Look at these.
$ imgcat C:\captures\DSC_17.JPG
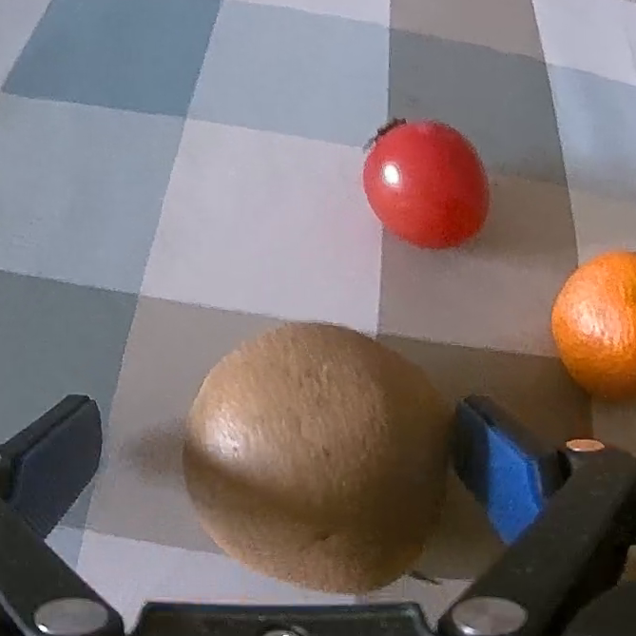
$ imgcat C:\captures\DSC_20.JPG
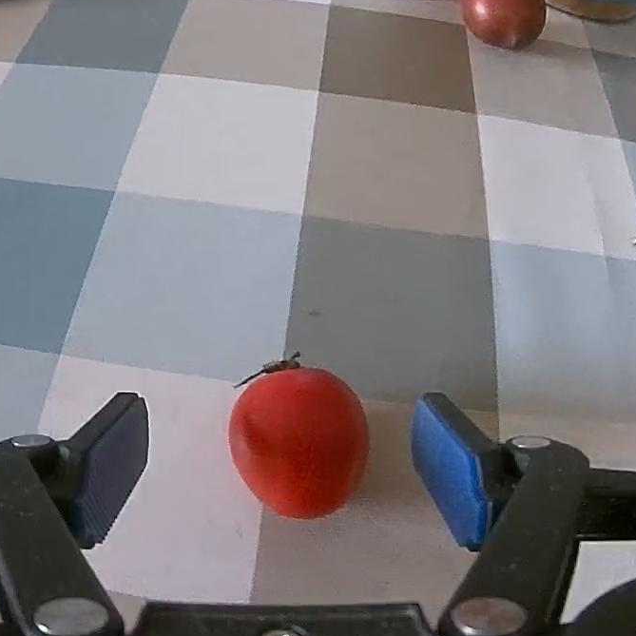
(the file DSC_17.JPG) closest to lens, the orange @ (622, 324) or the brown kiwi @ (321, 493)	brown kiwi
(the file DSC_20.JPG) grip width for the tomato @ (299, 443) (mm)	34
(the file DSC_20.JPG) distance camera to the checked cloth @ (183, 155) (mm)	254
